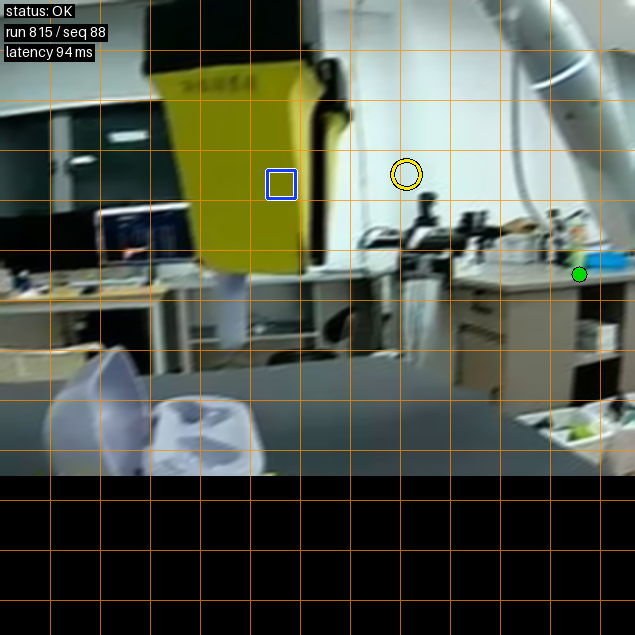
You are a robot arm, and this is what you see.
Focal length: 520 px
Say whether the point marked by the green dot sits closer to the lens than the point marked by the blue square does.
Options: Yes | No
No

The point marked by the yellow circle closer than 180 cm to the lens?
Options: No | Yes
No

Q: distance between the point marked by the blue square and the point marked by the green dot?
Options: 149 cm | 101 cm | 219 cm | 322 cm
219 cm

